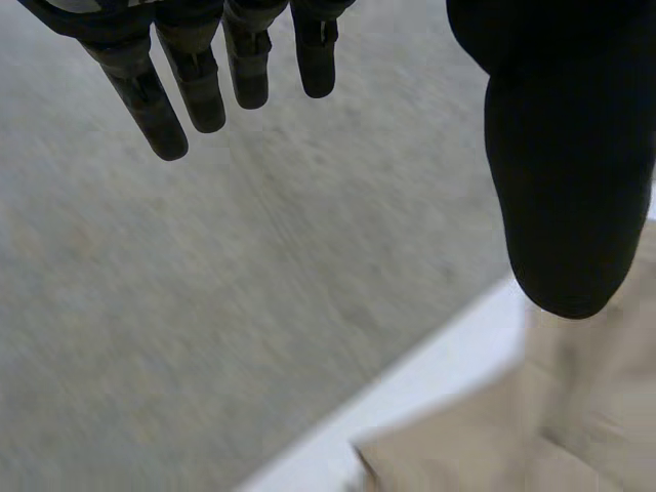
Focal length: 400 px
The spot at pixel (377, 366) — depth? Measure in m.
0.647 m
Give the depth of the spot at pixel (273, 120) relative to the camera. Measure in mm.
638 mm
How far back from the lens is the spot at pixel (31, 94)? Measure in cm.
53.7 cm
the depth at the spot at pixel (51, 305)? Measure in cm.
51.8 cm
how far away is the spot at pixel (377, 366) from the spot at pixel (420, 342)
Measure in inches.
3.4 in
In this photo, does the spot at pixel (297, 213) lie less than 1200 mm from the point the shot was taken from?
yes
